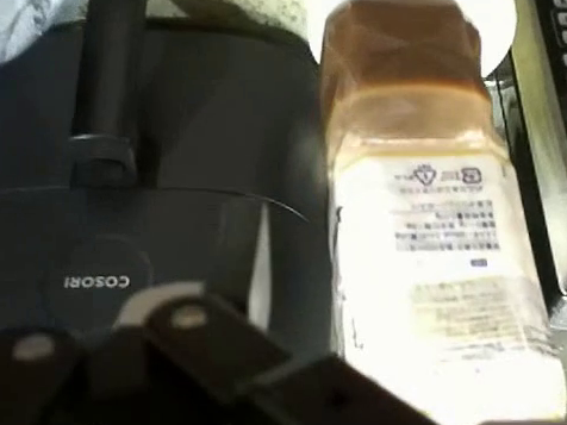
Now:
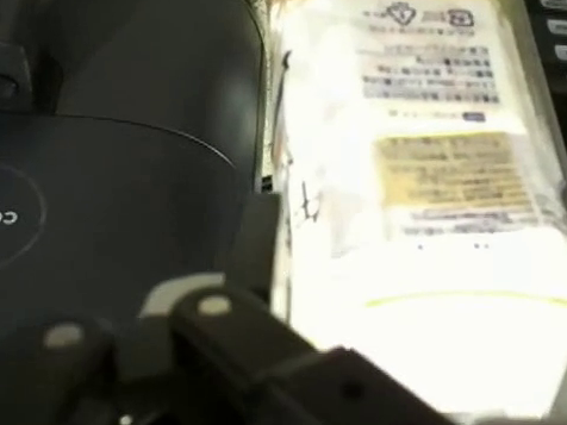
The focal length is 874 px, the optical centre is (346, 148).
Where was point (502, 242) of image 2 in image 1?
[496, 366]
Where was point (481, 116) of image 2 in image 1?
[485, 261]
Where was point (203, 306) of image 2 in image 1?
on the gripper
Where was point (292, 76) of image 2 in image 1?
[343, 227]
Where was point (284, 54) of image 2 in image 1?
[337, 206]
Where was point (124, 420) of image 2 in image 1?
on the gripper
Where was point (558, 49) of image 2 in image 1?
out of view
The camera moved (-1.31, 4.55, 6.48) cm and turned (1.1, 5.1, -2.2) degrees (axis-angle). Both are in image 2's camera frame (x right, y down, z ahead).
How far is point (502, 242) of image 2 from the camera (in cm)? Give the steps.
In image 1: (496, 366)
Lens distortion: small
Corrected for the turn = (496, 366) rotated by (-1.1, -5.1, 2.2) degrees = (409, 386)
Parallax in y = 386 - 242 = 144 px
Pixels from centre = 386 - 148 = 238 px
Depth = (focal length · move down - pixels from centre · move ahead) / parallax = (874 · 4.55 - 238 · 6.48) / 144 = (3976.7 - 1542.24) / 144 = 2434.46 / 144 = 16.9 cm
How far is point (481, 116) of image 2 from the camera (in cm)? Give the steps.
In image 1: (485, 261)
Lens distortion: small
Corrected for the turn = (485, 261) rotated by (-1.1, -5.1, 2.2) degrees = (402, 281)
Parallax in y = 281 - 116 = 165 px
Pixels from centre = 281 - 148 = 133 px
Depth = (focal length · move down - pixels from centre · move ahead) / parallax = (874 · 4.55 - 133 · 6.48) / 165 = (3976.7 - 861.84) / 165 = 3114.86 / 165 = 18.9 cm
